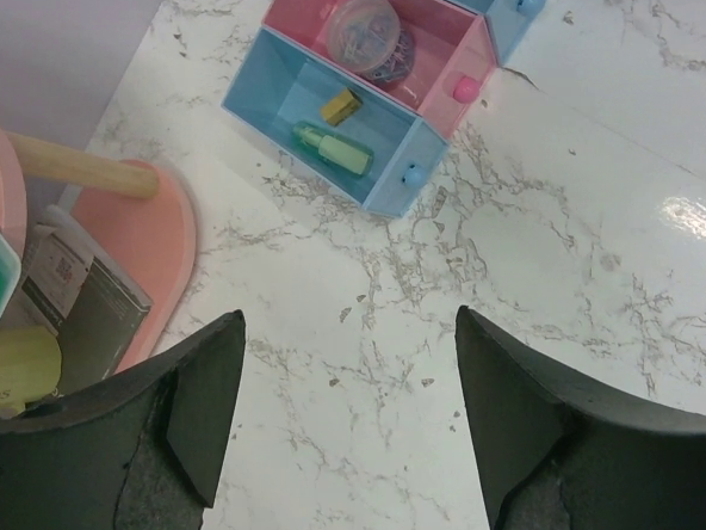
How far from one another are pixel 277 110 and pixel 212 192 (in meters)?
0.109

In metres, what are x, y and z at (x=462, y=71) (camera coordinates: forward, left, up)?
(0.328, -0.077, 0.137)

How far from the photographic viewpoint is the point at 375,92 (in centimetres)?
33.2

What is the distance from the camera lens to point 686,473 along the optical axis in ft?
0.165

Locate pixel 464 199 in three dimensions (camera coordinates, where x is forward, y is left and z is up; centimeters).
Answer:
(37.8, -9.0, 5.3)

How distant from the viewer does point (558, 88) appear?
13.83 inches

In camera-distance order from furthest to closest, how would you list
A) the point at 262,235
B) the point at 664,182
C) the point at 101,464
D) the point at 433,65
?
the point at 262,235 → the point at 433,65 → the point at 664,182 → the point at 101,464

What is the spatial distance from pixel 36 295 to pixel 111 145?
0.630 ft

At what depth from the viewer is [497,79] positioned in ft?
1.214

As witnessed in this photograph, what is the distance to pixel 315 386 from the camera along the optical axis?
0.426m

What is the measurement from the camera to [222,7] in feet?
1.597

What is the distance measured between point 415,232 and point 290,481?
256 millimetres

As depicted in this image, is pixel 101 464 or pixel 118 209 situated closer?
pixel 101 464

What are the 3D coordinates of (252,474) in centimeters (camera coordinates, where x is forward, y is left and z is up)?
(45.0, 9.7, -20.1)

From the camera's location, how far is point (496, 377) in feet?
0.348

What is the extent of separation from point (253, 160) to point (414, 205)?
6.83 inches

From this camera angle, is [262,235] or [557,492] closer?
[557,492]

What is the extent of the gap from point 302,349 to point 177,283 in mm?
143

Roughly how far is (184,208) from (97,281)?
12.7 cm

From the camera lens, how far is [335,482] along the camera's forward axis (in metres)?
0.414

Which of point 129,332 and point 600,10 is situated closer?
point 600,10

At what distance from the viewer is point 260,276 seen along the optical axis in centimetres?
45.4

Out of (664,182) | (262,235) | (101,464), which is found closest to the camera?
(101,464)
